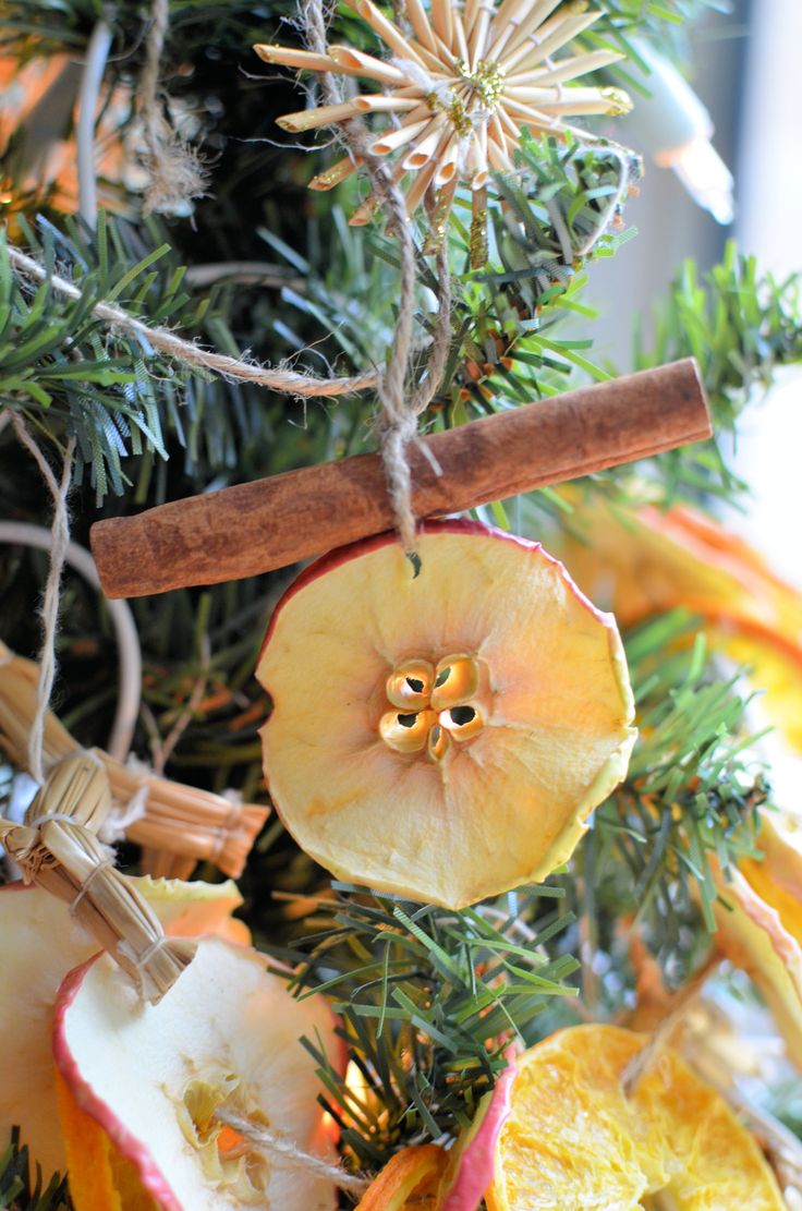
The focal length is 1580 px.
From where this photo was taken, how far away is the dried apple slice ornament @ (x=442, y=713)? I need it in mm. Just the number.
249

Please report how much more distance separates the camera from point (x=679, y=470) than from point (x=169, y=154). I need it in mm. Just the number.
58

Give the depth of the cinnamon stick @ (x=364, y=494) relative to the camera. I need it in mm. Just the number.
234

Tell me how far into the scene point (x=121, y=964) sits, measured from the camera. I need it in mm. Just the number.
236

Please report the distance between the lens and point (x=395, y=658). I need it in mm. Just the number.
242

how far is the dried apple slice ornament @ (x=442, y=713) from the cinnamon stick @ (x=364, y=494) in real life
I need it in mm. Just the number.
39

